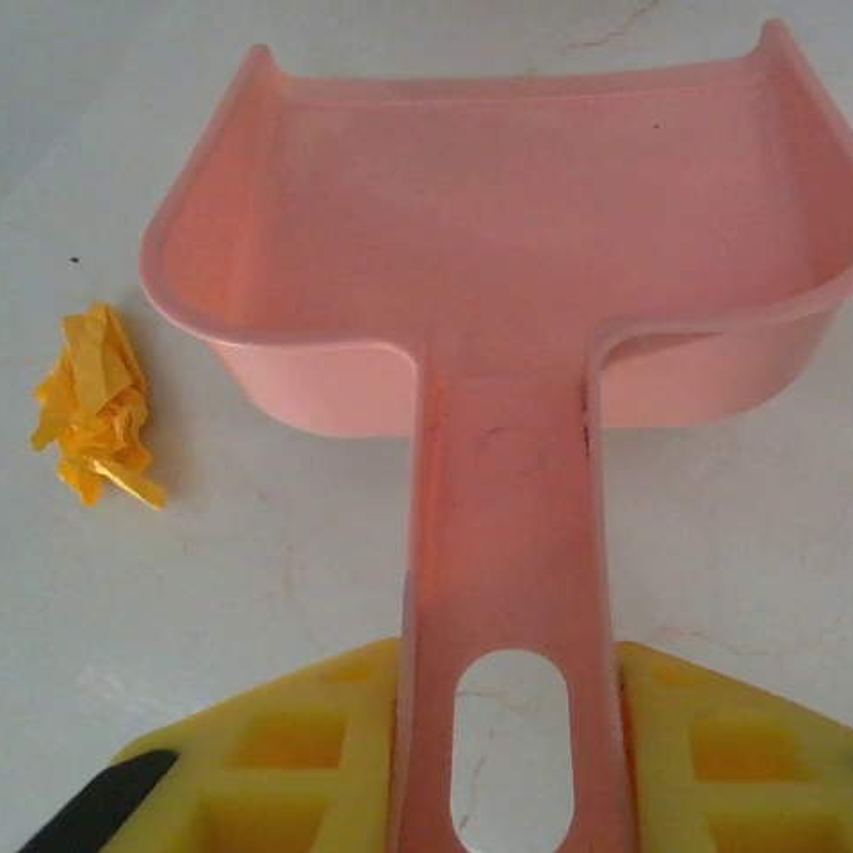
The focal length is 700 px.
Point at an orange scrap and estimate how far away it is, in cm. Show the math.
Position in the image: (97, 399)
Edges: (71, 315), (103, 494)
Span in the image = √((103 − 71)² + (494 − 315)²) = 182 px
Physical span ≈ 5.3 cm
Depth = focal length × physical span / span in the image = 700 × 5.3 / 182 = 20.4 cm
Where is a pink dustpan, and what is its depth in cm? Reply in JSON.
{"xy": [528, 214], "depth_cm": 16.5}
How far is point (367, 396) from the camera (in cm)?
11.8
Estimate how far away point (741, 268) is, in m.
0.152
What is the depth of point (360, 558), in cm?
19.9
